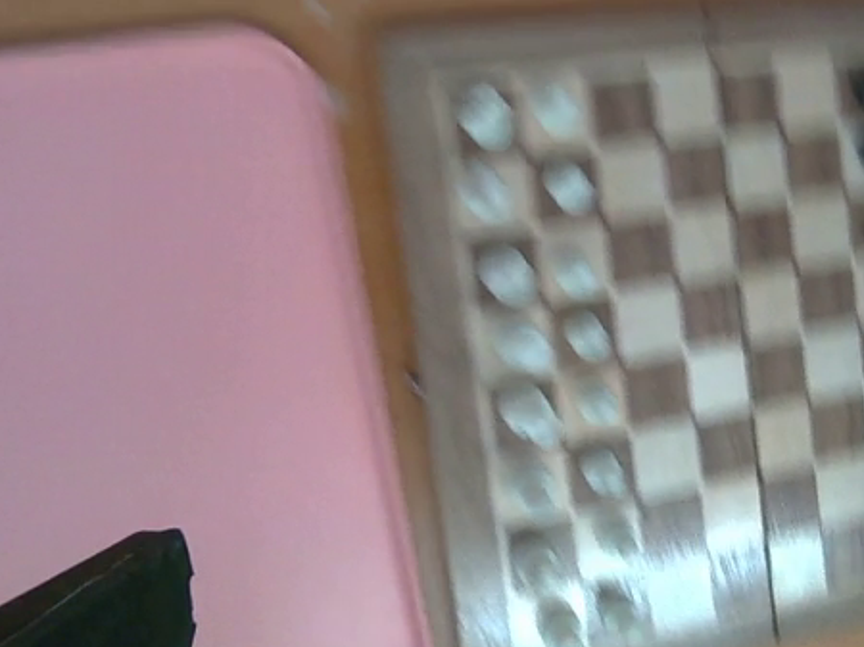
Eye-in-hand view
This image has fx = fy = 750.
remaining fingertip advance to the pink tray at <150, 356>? ~194 mm
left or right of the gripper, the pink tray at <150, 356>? left
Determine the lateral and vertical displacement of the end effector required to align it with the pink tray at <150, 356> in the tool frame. left by 158 mm / down by 74 mm
